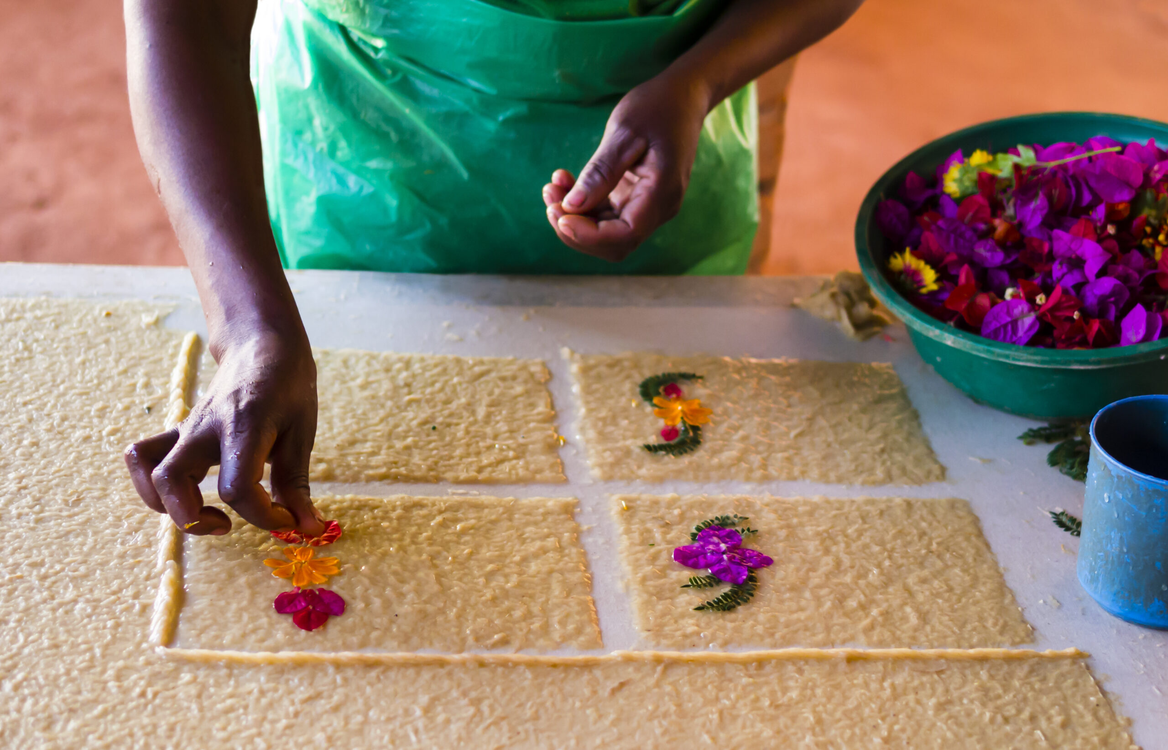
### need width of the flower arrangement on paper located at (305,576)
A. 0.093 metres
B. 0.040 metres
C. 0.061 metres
B. 0.040 metres

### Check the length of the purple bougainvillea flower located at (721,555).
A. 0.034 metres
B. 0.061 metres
B. 0.061 metres

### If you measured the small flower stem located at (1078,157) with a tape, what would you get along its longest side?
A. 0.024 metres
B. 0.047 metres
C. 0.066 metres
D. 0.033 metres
C. 0.066 metres

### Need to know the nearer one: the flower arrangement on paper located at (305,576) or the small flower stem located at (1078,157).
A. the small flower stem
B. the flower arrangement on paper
B. the flower arrangement on paper

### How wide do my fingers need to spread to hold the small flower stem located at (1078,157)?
0.003 metres.

